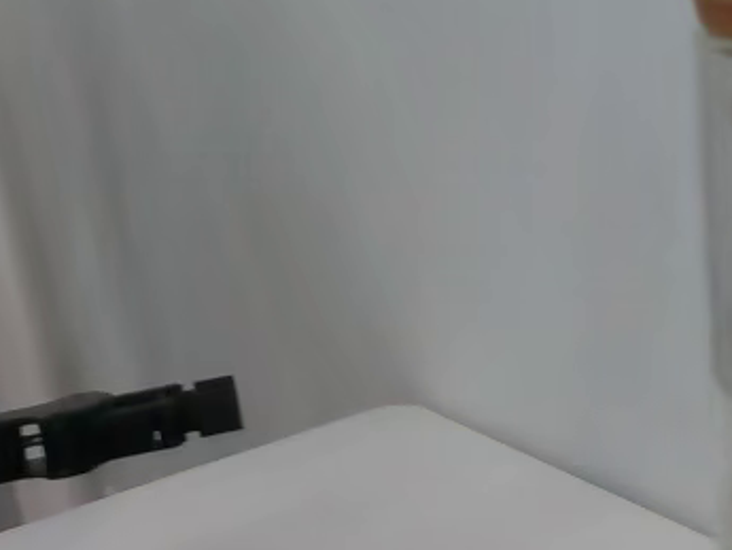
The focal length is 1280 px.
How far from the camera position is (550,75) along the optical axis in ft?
2.407

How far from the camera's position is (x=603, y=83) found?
697mm

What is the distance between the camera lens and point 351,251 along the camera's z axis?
3.198 feet

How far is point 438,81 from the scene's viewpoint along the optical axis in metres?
0.826

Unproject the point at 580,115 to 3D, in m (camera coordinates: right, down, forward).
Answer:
(0.119, -0.088, 0.720)

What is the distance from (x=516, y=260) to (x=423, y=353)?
0.147 meters

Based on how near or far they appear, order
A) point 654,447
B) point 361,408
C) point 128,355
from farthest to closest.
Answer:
point 128,355, point 361,408, point 654,447

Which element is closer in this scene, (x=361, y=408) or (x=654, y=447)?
(x=654, y=447)

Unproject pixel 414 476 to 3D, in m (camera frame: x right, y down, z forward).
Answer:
(0.032, 0.132, 0.838)

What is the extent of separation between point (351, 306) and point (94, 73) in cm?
48.9

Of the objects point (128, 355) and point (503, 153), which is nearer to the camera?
point (503, 153)

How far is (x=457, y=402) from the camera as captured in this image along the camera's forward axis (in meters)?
0.906

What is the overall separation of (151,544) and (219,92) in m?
0.440

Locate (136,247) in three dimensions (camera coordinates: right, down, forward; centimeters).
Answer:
(-24.3, -2.9, 135.4)

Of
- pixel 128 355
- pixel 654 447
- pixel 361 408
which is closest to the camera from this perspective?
pixel 654 447

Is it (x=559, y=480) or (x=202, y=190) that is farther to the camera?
(x=202, y=190)

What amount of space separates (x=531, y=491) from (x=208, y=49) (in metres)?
0.499

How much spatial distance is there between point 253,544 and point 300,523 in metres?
0.034

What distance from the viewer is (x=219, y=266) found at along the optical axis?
1.186 metres

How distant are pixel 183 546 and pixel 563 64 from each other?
36.9cm

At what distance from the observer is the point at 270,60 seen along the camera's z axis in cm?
100.7

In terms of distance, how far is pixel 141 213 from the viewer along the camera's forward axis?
1.318 metres

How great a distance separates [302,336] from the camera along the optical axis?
1080 millimetres
